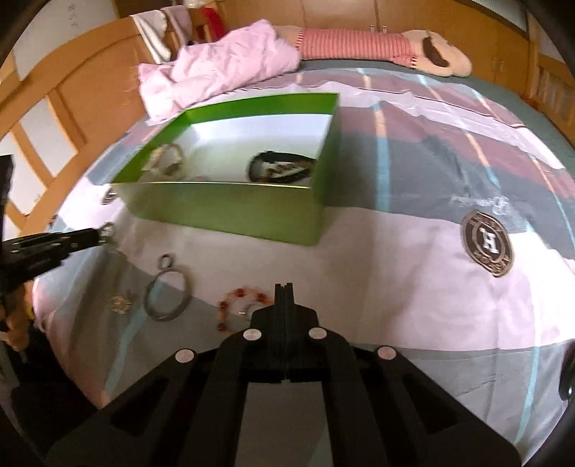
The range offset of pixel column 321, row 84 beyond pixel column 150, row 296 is 10.7 inches.
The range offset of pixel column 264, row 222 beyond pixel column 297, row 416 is 2.9 inches.
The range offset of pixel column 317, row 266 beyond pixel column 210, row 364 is 4.8 inches.
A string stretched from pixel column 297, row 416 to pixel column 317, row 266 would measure 5.0 inches.
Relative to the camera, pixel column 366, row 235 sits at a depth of 7.8 inches.
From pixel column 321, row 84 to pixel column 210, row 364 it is 23.7 inches.
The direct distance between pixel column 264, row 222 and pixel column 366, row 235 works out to 3.7 inches.
